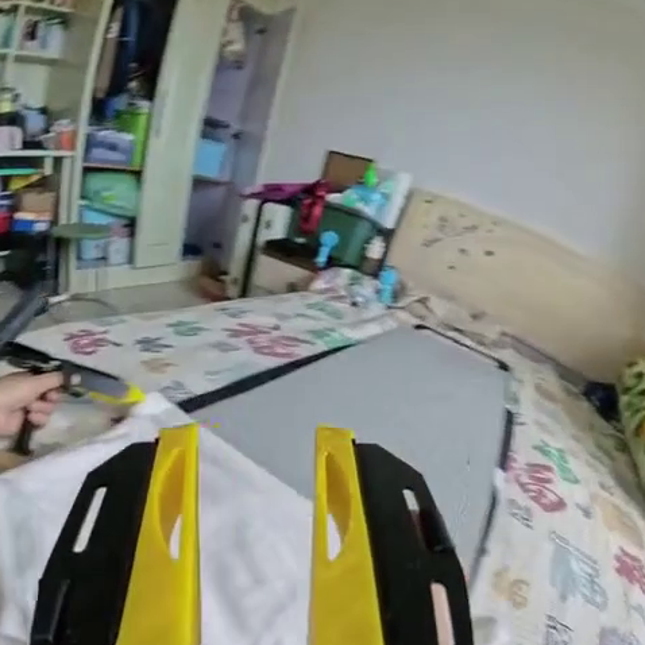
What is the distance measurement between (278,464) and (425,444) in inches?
15.77

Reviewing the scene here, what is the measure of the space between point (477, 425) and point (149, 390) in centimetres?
90.0

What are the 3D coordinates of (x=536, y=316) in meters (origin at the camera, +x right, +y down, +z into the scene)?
(1.575, -0.130, 2.672)

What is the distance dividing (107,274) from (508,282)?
3231 mm

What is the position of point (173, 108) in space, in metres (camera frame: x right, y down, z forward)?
(-1.143, -1.890, 2.934)

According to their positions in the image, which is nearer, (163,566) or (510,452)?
(163,566)

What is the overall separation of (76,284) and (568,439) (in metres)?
3.432

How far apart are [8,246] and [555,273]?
4.211 metres

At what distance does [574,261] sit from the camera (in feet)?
8.304

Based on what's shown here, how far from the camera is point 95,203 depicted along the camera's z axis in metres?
2.823

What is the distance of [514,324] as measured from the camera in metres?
2.740

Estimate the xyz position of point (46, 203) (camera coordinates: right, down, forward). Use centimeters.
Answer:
(-202.7, -107.5, 246.2)

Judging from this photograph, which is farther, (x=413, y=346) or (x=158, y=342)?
(x=413, y=346)

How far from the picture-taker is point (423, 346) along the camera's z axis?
5.707 feet

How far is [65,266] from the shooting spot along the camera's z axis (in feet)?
8.700

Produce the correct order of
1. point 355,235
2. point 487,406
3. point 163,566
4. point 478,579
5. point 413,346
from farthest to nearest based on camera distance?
point 355,235 > point 413,346 > point 487,406 > point 478,579 > point 163,566

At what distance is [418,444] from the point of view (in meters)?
0.843

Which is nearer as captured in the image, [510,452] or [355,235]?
[510,452]

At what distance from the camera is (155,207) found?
321.2cm

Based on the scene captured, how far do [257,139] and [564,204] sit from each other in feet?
8.970

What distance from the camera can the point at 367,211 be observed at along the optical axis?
2901 millimetres

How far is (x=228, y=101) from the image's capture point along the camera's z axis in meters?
3.644

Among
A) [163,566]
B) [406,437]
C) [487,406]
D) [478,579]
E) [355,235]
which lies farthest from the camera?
[355,235]
